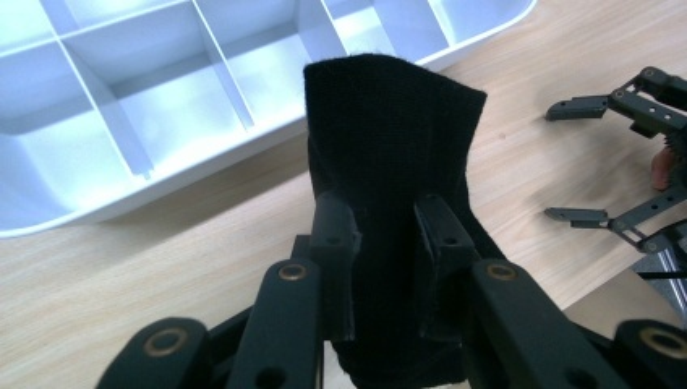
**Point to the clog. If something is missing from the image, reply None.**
None

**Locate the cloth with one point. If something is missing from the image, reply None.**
<389, 136>

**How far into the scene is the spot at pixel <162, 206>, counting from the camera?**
8.4 in

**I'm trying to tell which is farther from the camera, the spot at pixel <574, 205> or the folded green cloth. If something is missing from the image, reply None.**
None

